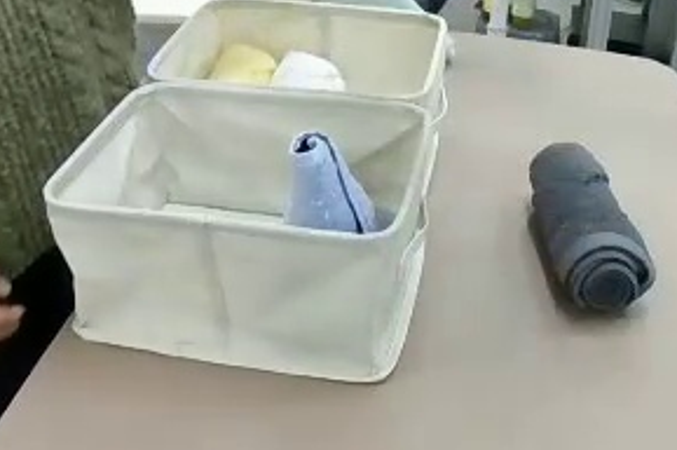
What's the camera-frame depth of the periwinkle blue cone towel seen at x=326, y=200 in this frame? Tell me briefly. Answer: That's 59.2 cm.
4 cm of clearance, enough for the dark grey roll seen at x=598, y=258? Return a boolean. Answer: false
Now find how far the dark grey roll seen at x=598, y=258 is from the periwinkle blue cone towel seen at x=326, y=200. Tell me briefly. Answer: Around 24.9 cm, point to point.
